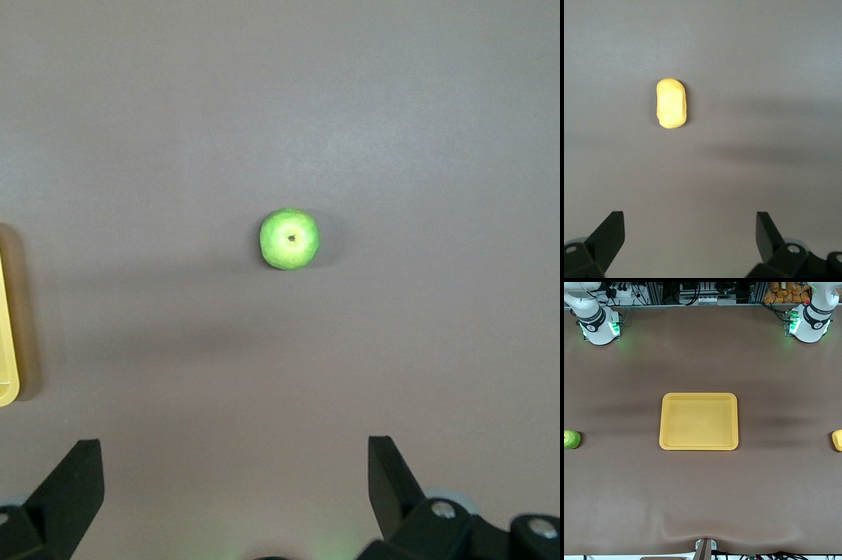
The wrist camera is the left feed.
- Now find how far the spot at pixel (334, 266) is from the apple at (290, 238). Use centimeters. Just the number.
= 10.1
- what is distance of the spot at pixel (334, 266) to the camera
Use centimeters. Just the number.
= 62.2
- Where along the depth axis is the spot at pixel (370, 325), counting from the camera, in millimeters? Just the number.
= 637
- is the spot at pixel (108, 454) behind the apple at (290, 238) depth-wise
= yes
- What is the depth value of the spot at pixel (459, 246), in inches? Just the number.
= 24.3
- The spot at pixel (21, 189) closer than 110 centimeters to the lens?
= yes
